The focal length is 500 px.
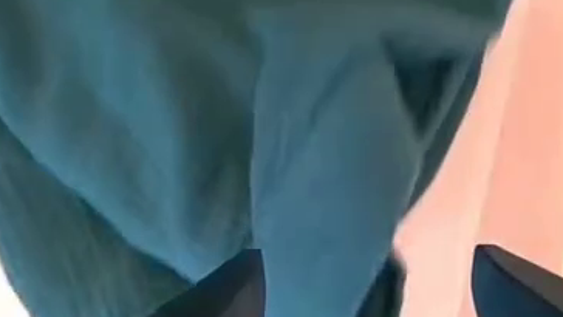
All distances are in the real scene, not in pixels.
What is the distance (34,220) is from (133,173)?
5.3 centimetres

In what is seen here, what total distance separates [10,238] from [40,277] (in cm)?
2.4

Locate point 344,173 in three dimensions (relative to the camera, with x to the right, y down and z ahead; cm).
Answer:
(2.6, 0.6, 20.3)

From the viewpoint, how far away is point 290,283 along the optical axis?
197 millimetres

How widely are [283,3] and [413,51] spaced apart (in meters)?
0.066

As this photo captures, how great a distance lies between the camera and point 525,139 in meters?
0.265

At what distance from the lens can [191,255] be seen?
0.229 meters

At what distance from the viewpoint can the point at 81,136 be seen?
0.813 ft

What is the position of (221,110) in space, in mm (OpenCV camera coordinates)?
(-27, -22, 239)

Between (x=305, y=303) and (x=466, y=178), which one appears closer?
(x=305, y=303)

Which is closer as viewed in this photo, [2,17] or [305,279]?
[305,279]

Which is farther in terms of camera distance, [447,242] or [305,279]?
[447,242]

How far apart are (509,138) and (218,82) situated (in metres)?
0.156

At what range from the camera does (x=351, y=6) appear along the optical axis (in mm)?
239

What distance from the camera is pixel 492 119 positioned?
0.877 ft

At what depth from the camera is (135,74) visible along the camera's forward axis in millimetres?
245

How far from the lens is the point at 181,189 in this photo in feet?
0.762

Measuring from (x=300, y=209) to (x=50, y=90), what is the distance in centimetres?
13.9

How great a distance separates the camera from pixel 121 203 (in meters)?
0.241

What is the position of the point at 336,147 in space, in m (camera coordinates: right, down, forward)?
(0.023, -0.004, 0.207)

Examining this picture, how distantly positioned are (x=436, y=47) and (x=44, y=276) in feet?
0.705
